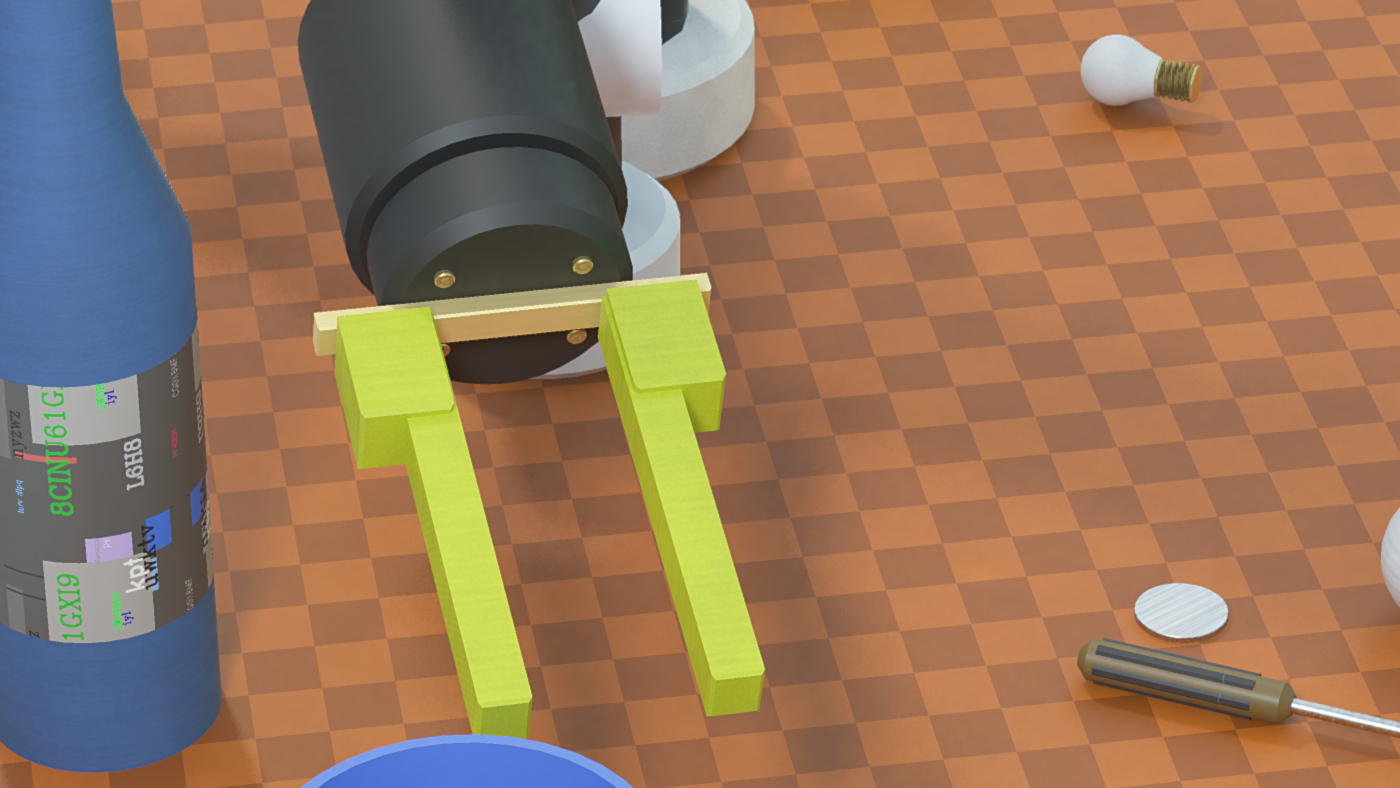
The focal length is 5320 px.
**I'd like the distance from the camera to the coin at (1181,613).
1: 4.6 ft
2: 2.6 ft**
1

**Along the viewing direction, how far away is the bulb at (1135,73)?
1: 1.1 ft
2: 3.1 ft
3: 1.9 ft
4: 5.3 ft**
4

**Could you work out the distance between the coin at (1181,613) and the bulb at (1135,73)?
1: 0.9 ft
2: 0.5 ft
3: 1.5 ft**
1

